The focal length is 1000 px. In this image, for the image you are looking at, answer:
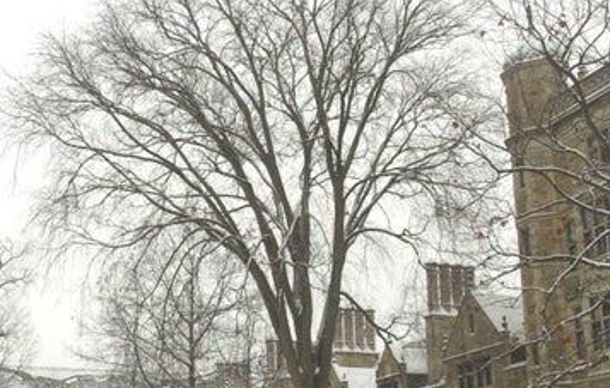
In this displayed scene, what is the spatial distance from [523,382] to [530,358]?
270cm

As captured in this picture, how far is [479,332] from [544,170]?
21715 mm

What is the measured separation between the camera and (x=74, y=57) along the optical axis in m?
25.3

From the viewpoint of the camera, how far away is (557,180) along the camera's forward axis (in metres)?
35.0

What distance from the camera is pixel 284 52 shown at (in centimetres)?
2648

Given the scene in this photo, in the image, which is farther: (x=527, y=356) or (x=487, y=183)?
(x=527, y=356)

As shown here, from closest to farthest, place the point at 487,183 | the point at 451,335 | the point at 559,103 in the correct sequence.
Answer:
1. the point at 487,183
2. the point at 559,103
3. the point at 451,335

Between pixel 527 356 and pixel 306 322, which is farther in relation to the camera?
pixel 527 356

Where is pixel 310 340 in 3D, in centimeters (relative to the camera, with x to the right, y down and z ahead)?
(13, 372, 2532)

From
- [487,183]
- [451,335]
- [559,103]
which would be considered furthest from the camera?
[451,335]

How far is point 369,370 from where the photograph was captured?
59396 mm

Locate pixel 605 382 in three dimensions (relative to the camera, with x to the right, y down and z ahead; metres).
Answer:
(9.31, 5.86, 31.77)

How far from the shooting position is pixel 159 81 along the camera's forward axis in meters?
25.7

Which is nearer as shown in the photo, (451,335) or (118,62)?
(118,62)

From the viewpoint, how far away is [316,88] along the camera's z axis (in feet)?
84.1

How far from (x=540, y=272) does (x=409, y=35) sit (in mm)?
12146

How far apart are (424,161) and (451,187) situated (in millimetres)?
951

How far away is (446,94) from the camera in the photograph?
995 inches

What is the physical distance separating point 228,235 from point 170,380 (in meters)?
18.9

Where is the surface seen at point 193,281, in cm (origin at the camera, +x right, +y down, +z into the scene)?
(-267, 210, 2399)

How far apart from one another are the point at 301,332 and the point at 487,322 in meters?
17.6

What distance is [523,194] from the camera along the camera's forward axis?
37141mm

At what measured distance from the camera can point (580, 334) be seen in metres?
34.2
